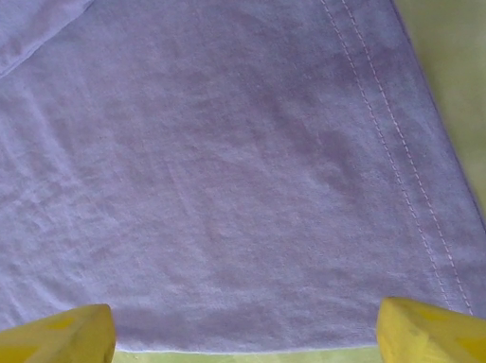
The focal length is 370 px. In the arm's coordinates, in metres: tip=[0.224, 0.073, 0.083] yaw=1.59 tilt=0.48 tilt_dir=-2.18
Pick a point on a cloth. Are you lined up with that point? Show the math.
Cloth: pixel (218, 160)
Going straight down, the gripper lands at: (308, 233)
Error right in the image ≈ -0.040 m
Error up in the image ≈ 0.031 m
Image right, in the arm's axes = (cos(yaw), sin(yaw)) = (cos(1.59), sin(1.59)) = (-0.019, 1.000)
Image up, in the arm's axes = (-sin(yaw), cos(yaw)) = (-1.000, -0.019)
Move = error right · image right + error up · image up = -0.040 · (-0.019, 1.000) + 0.031 · (-1.000, -0.019) = (-0.030, -0.041) m
Target = tip + move = (0.224, 0.073) + (-0.030, -0.041) = (0.194, 0.032) m
Distance to move = √((-0.030)² + (-0.041)²) = 0.051 m
Lined up (within 0.02 m)? 0.051 ≥ 0.02, so no
